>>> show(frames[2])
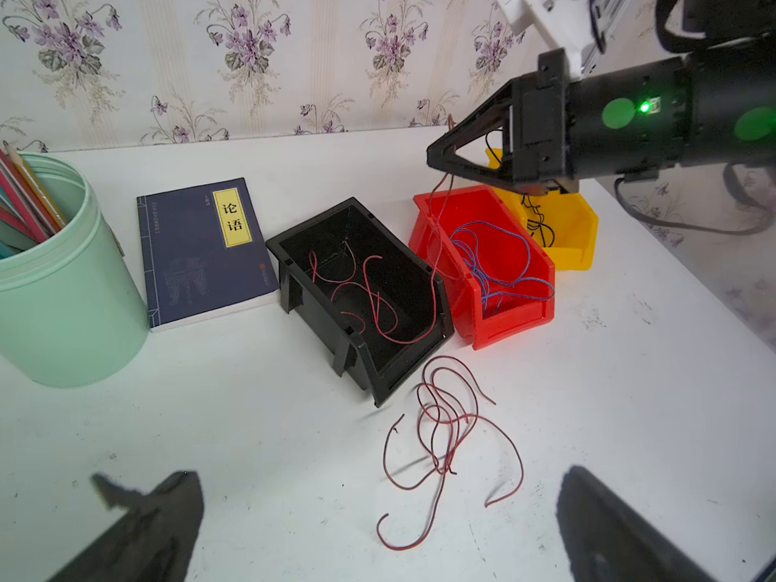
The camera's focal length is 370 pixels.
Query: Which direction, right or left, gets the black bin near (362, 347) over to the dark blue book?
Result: left
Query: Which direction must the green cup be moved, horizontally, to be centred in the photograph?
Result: right
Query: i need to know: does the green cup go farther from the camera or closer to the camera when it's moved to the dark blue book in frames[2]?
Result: farther
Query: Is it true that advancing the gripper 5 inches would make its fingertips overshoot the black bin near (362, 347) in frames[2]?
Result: no
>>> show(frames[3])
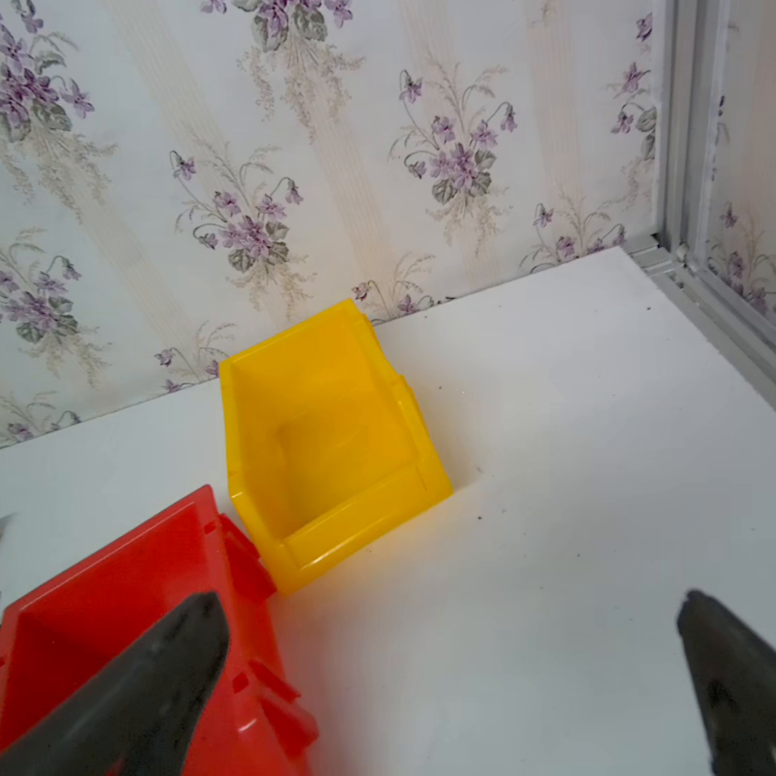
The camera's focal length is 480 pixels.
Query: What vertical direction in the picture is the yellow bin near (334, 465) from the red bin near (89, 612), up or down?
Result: up
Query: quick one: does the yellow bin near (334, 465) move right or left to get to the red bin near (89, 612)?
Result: left
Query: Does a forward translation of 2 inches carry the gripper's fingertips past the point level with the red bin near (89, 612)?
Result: no
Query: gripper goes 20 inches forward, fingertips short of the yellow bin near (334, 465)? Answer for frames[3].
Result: no
